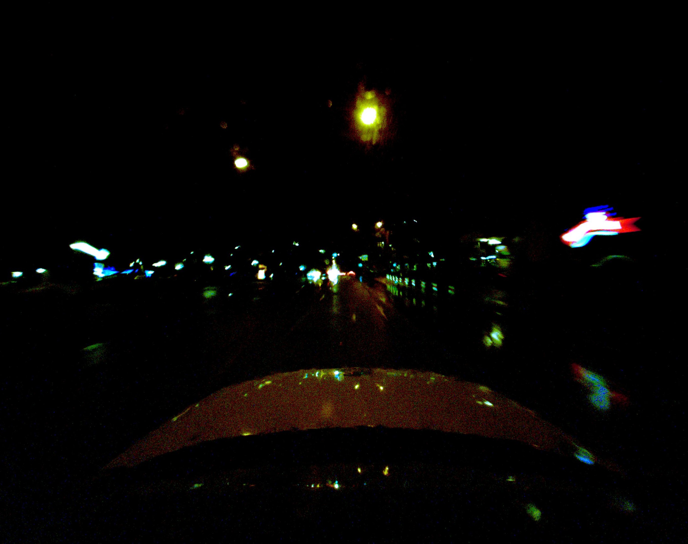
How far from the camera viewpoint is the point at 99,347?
18.3 feet

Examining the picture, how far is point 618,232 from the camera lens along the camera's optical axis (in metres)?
8.31

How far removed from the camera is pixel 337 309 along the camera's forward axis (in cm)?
904

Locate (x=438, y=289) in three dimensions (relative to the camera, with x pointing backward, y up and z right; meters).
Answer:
(-12.73, -0.93, 4.41)

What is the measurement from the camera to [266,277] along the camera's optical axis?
156 feet

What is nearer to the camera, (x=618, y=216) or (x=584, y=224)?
(x=618, y=216)

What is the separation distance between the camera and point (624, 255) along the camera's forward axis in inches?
277

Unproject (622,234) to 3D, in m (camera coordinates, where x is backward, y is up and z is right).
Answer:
(-8.22, 1.13, 8.72)

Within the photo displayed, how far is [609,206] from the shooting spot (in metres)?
8.53

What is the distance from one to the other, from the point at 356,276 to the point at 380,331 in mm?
52112

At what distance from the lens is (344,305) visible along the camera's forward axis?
33.2ft

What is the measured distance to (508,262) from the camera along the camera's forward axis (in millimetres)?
15177

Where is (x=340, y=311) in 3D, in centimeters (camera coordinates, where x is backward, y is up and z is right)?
(-832, -132, -28)

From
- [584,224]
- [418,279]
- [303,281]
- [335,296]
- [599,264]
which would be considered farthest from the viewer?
[303,281]

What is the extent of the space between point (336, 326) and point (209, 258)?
29.5 metres

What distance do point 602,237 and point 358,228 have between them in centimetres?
4939

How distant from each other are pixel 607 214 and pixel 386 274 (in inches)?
899

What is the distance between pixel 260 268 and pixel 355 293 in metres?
36.4

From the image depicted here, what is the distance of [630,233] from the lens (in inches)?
313

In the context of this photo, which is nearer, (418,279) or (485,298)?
(485,298)

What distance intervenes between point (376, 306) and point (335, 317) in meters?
2.30

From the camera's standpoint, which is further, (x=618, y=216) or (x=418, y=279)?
(x=418, y=279)

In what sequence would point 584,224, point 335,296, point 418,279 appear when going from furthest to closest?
1. point 418,279
2. point 335,296
3. point 584,224
